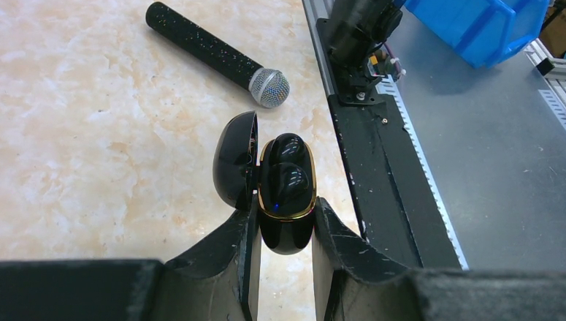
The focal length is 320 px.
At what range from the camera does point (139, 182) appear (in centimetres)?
34.6

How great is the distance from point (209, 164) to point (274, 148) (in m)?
0.261

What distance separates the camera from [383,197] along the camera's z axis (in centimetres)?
41.0

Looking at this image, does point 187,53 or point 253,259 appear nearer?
point 253,259

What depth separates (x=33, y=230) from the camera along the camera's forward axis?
297mm

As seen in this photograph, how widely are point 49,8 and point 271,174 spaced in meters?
0.508

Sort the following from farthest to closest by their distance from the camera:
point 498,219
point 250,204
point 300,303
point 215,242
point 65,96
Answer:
point 498,219
point 65,96
point 300,303
point 250,204
point 215,242

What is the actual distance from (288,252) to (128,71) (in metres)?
0.395

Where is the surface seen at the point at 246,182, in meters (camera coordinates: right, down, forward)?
(-0.013, 0.008, 0.115)

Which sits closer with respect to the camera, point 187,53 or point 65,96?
point 65,96

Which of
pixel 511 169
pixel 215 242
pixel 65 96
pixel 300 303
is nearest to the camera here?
pixel 215 242

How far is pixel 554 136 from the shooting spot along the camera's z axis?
565 mm

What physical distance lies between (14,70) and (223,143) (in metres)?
0.408

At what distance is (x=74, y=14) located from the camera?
1.476ft

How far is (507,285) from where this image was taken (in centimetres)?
3.2

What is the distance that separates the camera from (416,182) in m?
0.432

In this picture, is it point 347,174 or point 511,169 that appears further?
point 511,169

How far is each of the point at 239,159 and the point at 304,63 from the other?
0.427 meters

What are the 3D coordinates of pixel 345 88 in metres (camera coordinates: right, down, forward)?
(0.096, -0.111, 0.489)

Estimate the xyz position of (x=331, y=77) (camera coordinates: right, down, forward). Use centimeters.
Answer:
(7.8, -13.1, 50.3)

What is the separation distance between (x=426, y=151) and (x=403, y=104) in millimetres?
92

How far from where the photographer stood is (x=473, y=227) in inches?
16.35

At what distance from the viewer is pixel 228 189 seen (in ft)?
0.371
